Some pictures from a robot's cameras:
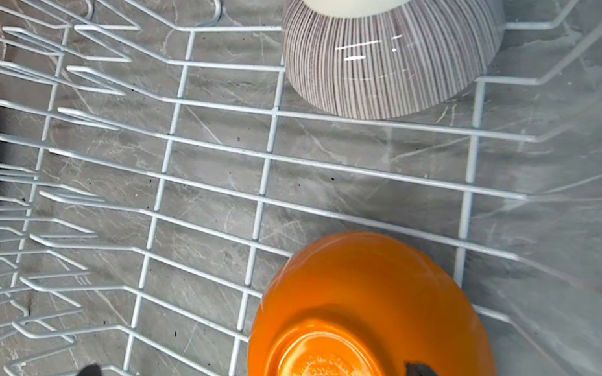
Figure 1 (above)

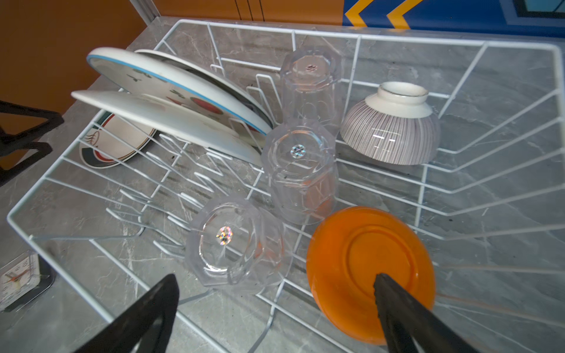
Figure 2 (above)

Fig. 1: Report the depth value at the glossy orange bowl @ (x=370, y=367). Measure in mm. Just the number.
166
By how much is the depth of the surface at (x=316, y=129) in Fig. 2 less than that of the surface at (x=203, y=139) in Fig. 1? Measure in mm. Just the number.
136
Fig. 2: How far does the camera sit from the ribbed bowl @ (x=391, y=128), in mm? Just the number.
204
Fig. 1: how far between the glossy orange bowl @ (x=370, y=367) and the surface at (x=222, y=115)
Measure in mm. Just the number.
198
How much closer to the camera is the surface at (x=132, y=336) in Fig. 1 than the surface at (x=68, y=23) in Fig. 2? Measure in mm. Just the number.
172
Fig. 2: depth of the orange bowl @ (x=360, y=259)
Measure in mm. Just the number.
160
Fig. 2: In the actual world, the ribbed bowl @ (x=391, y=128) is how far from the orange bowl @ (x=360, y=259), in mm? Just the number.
128
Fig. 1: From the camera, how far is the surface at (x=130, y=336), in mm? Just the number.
328
